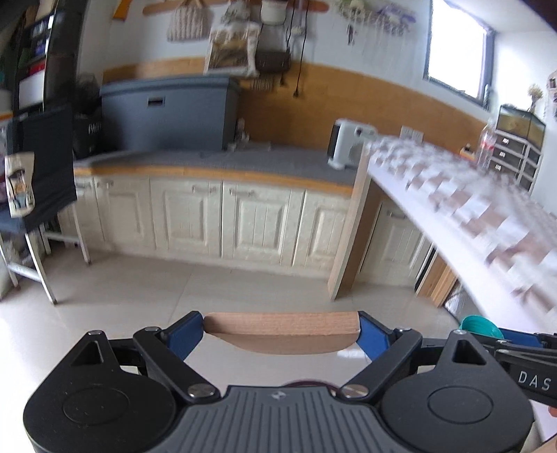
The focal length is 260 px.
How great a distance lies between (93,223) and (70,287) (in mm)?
373

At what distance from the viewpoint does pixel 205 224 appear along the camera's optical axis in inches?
44.78

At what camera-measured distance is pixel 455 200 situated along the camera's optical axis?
31.3 cm

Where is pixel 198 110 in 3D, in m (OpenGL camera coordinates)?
(-0.367, 0.660, -1.026)

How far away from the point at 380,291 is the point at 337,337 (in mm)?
1232

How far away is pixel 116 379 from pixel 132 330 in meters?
0.990

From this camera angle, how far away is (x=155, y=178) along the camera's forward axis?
3.316ft

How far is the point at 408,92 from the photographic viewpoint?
1221mm

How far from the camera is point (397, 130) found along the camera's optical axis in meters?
1.357

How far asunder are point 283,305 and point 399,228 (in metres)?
0.632

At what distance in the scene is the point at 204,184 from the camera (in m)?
1.027

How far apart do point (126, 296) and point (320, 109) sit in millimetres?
1414

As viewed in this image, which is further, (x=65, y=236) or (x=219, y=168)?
(x=65, y=236)

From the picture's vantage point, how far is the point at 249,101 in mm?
1309

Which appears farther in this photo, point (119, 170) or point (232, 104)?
point (232, 104)

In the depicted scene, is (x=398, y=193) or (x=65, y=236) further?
(x=65, y=236)

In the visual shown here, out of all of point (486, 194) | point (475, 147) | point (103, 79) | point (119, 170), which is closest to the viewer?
point (486, 194)

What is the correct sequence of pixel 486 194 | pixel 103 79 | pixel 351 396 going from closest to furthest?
pixel 351 396
pixel 486 194
pixel 103 79

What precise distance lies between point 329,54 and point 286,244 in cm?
112.5

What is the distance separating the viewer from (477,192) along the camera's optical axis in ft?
1.009

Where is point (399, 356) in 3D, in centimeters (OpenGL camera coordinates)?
(4.1, -3.5, -7.7)

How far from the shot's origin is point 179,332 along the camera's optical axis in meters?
0.112

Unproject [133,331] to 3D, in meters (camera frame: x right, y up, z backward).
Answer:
(-0.556, -0.296, -0.857)
